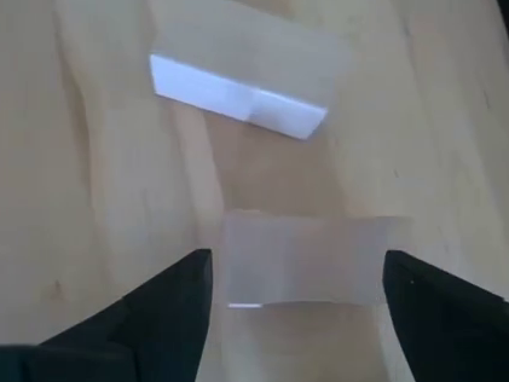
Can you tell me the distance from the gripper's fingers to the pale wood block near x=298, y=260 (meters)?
0.042 m

